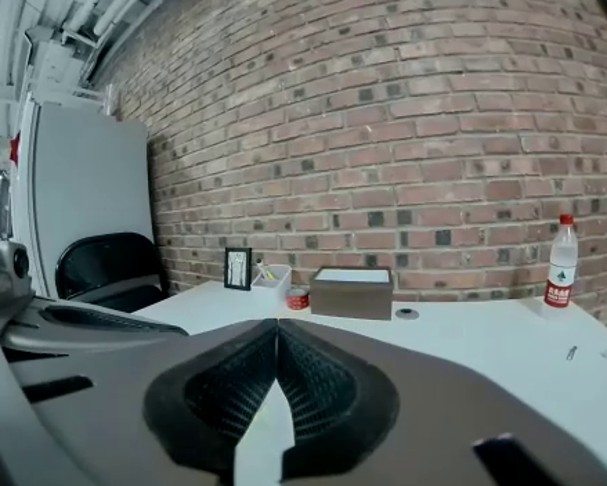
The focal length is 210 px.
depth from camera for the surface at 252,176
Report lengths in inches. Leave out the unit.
26.4
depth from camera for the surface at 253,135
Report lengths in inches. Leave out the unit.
25.1
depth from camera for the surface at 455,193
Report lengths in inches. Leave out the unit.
18.7
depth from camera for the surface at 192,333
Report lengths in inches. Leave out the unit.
18.2
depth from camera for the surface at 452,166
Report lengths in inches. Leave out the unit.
18.3
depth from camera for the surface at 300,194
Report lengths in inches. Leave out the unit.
24.6
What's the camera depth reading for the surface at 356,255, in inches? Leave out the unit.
23.7
